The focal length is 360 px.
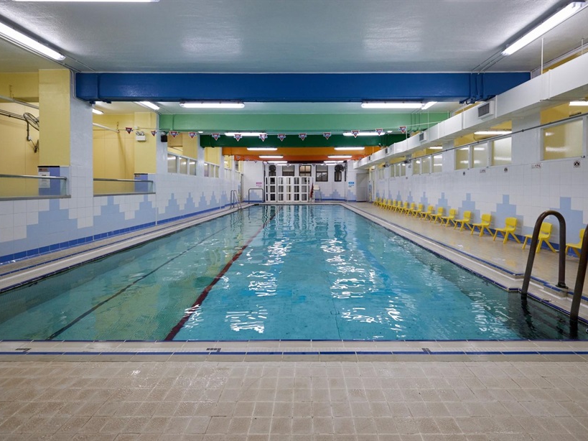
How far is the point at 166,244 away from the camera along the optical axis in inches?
334

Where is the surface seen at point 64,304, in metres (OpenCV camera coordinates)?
(-2.62, 0.97, 4.21)

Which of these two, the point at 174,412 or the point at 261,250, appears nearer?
the point at 174,412

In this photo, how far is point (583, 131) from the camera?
5.97 meters

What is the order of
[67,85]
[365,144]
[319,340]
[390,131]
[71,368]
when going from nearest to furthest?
[71,368], [319,340], [67,85], [390,131], [365,144]

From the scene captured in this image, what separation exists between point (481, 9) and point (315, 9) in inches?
86.6

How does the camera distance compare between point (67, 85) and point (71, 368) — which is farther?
point (67, 85)

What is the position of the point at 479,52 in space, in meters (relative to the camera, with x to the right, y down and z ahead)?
(3.24, -2.95, 6.32)

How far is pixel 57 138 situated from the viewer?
7452 millimetres

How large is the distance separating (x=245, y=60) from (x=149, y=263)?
160 inches

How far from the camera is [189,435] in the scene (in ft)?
6.01

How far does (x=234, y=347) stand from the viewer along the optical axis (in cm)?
285

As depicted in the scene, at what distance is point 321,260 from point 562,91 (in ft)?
15.3

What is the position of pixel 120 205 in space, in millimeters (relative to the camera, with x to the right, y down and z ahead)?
(-4475, -400, 9491)

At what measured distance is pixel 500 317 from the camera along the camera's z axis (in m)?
3.66

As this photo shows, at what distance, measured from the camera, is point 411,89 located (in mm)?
7483

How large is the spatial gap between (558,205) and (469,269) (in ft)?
8.38

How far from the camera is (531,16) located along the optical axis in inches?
196

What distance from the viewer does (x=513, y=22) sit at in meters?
5.19

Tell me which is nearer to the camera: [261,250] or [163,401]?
[163,401]

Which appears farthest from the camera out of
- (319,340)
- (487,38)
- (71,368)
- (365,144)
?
(365,144)

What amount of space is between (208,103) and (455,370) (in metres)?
7.54

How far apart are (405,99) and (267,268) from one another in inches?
184
